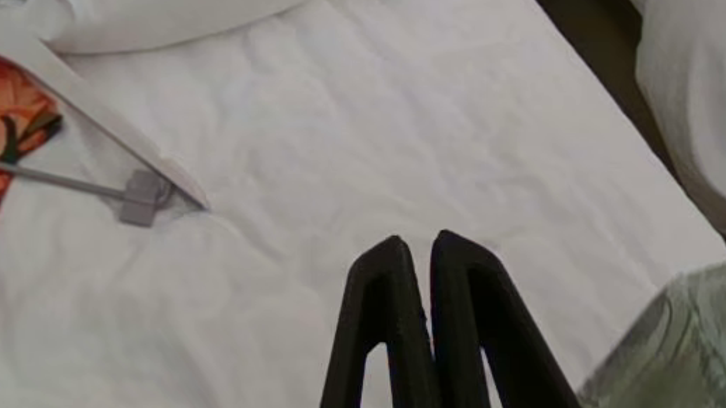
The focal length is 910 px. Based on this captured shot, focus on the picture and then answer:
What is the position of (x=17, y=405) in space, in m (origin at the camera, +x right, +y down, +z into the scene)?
(-0.254, 0.148, 0.648)

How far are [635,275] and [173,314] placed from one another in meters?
0.43

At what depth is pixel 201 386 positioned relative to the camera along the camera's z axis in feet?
2.27

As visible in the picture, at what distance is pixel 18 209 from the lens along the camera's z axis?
0.77 m

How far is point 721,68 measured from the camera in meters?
1.35

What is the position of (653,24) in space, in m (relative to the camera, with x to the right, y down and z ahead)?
(0.446, -0.271, 1.455)

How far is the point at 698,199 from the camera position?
1.42 m

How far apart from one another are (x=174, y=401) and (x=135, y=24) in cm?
37.8

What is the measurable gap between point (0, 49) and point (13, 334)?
256 millimetres

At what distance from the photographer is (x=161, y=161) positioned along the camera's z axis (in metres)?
0.81

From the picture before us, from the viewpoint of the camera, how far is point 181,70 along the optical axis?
918mm

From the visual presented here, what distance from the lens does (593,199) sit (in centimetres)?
91.8

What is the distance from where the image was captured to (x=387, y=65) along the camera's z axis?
3.247ft

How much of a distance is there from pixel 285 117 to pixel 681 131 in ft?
2.42

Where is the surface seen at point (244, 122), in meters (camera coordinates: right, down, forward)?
(-0.116, -0.075, 0.889)

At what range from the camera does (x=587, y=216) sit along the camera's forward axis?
35.31 inches
